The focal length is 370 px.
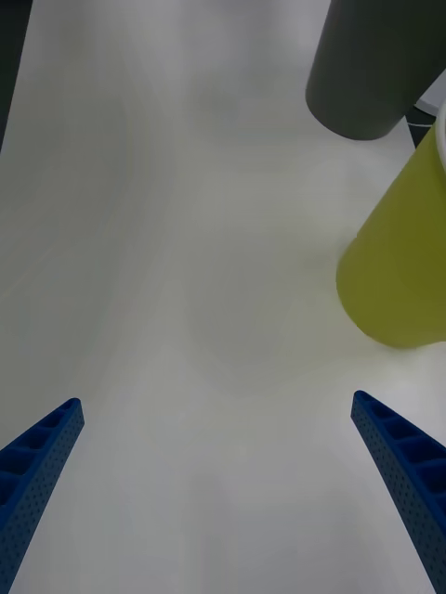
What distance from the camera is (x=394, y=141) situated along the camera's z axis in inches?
22.69

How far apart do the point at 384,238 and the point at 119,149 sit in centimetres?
36.2

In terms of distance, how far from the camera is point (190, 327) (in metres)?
0.422

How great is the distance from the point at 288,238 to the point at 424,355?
8.80 inches

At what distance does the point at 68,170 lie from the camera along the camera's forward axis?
1.554ft

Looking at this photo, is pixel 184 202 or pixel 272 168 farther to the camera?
pixel 272 168

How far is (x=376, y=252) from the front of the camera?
0.371 metres

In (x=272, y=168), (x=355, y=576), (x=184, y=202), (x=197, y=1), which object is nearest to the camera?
(x=355, y=576)

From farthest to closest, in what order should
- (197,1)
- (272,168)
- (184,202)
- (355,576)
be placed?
(197,1) > (272,168) > (184,202) > (355,576)

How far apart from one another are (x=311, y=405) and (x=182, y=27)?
64.3cm

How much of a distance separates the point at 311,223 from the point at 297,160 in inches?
4.33

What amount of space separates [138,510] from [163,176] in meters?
0.396

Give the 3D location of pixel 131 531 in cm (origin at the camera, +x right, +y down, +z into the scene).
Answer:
(-8.2, 21.6, 33.7)

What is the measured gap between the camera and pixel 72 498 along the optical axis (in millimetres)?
339

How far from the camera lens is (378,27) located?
1.373 ft

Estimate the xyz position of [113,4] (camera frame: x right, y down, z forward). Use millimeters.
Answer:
(-178, -502, 611)

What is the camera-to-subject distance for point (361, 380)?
0.429 meters

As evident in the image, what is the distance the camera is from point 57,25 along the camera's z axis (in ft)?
1.881

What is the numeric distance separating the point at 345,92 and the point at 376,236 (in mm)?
264

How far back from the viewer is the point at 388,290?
37.1 cm

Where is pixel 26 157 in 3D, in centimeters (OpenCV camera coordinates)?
(-25.2, -18.7, 47.3)
